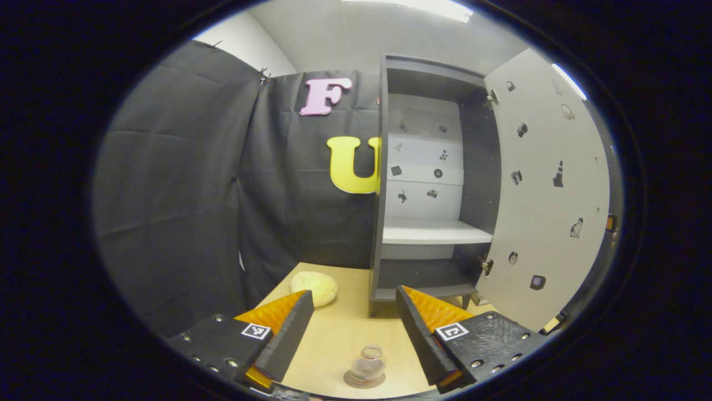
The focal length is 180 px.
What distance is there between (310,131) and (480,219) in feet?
3.023

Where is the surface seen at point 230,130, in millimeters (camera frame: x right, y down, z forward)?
(-690, -465, 717)

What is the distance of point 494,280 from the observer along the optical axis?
0.347m

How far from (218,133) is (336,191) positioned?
72.6 cm

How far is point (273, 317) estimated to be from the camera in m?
0.088

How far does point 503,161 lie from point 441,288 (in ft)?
1.572

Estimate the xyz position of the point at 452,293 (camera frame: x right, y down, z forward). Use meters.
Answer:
(0.293, 0.308, 0.418)

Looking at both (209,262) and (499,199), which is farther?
(209,262)

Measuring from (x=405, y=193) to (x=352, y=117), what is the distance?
558 mm

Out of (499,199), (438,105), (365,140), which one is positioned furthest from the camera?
(365,140)

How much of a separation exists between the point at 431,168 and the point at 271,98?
1.053 m

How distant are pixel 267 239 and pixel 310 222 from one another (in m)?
0.293

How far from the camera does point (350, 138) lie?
848 millimetres

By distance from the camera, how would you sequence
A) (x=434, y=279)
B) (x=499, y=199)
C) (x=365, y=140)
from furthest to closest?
(x=365, y=140) > (x=434, y=279) > (x=499, y=199)

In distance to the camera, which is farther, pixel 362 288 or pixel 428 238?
pixel 362 288

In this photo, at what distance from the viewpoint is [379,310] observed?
51.7 cm

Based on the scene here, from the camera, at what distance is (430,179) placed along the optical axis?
680mm

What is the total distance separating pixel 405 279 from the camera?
1.770 feet

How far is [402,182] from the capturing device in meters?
0.695

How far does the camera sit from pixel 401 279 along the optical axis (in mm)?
539

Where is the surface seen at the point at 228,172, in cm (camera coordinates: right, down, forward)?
(-68.5, -19.3, 76.8)

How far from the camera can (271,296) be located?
550mm

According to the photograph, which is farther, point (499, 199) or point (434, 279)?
point (434, 279)
